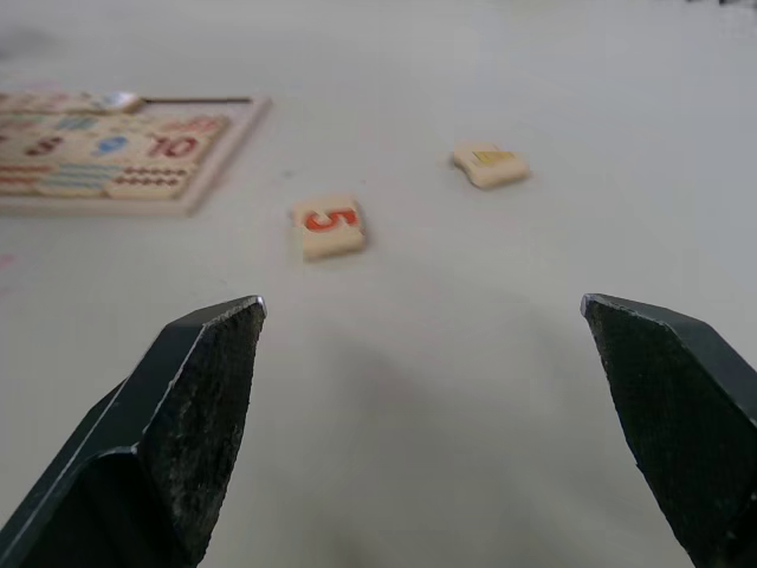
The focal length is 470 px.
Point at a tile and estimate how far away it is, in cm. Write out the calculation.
Location: (329, 221)
Endpoints: (301, 231), (361, 220)
Size in the image = √((361 − 301)² + (231 − 220)²) = 61 px
Physical size ≈ 2.4 cm
Depth = focal length × physical size ÷ size in the image = 470 × 2.4 ÷ 61 = 18.5 cm
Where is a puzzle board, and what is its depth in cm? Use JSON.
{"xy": [79, 154], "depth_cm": 23.9}
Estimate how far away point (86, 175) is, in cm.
22.2
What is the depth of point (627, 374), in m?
0.08
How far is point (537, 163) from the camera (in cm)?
21.7
